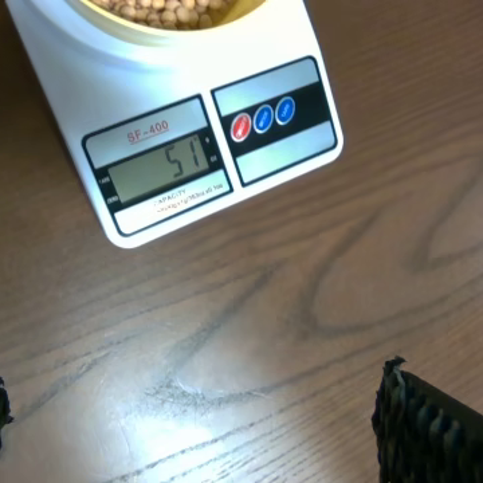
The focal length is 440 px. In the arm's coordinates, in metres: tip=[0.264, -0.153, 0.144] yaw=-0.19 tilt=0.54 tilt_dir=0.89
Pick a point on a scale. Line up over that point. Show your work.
Scale: pixel (195, 112)
Going straight down, the gripper lands at: (116, 305)
Error right in the picture ≈ 0.037 m
Error up in the picture ≈ 0.105 m
Picture right, in the arm's axes = (cos(yaw), sin(yaw)) = (cos(-0.19), sin(-0.19)) = (0.982, -0.189)
Picture up, in the arm's axes = (-sin(yaw), cos(yaw)) = (0.189, 0.982)
Move = error right × picture right + error up × picture up = 0.037 × (0.982, -0.189) + 0.105 × (0.189, 0.982) = (0.056, 0.096) m
Target = tip + move = (0.264, -0.153) + (0.056, 0.096) = (0.320, -0.057) m
Length of the move = √(0.056² + 0.096²) = 0.111 m
Already lined up (within 0.02 m)? 0.111 ≥ 0.02, so no
